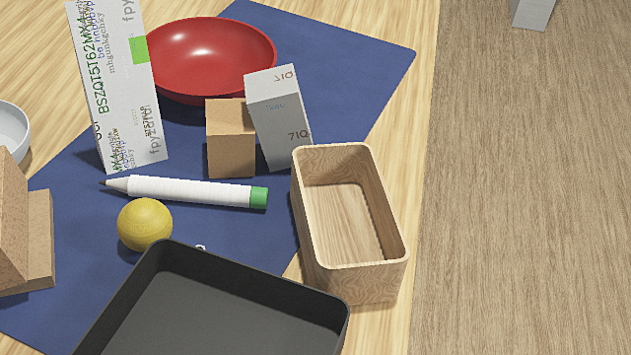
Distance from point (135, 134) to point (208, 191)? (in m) Around 0.088 m
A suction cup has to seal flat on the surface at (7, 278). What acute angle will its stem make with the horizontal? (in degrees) Around 0 deg
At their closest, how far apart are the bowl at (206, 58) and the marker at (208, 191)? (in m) Around 0.092 m
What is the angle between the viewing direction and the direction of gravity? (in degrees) Around 46 deg
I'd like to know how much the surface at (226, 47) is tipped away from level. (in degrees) Around 37 deg
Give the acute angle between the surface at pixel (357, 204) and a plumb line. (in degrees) Around 90 deg
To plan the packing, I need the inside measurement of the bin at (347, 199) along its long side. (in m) Around 0.125 m
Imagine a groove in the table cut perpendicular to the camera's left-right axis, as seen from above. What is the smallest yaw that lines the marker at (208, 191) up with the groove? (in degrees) Around 89 deg
